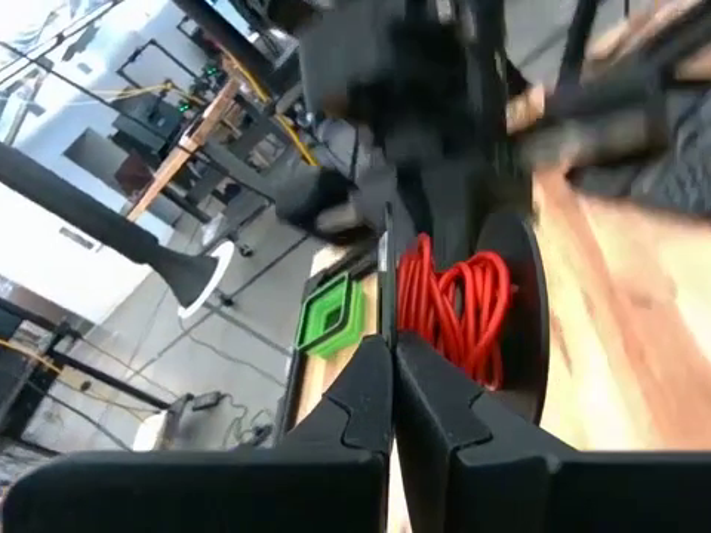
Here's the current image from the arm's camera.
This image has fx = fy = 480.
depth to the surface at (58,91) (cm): 455
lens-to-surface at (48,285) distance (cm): 531
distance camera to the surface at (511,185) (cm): 20
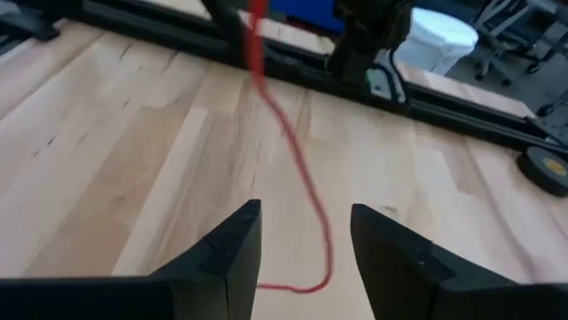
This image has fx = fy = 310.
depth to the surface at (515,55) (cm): 340
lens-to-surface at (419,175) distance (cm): 34
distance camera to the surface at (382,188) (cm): 31
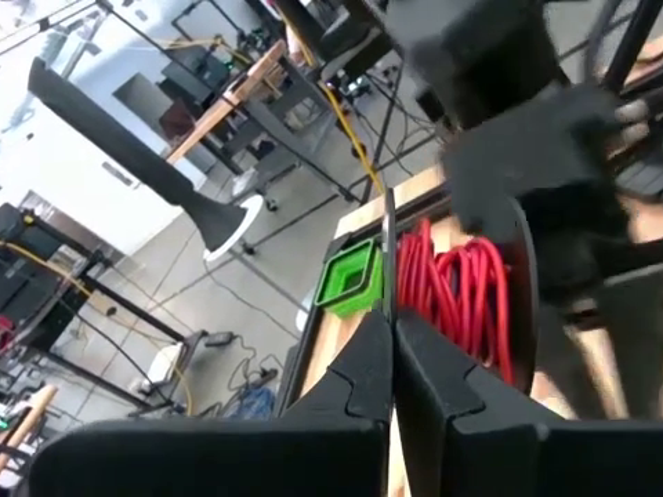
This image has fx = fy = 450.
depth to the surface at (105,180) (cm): 552
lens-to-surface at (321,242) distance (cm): 324
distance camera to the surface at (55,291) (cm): 262
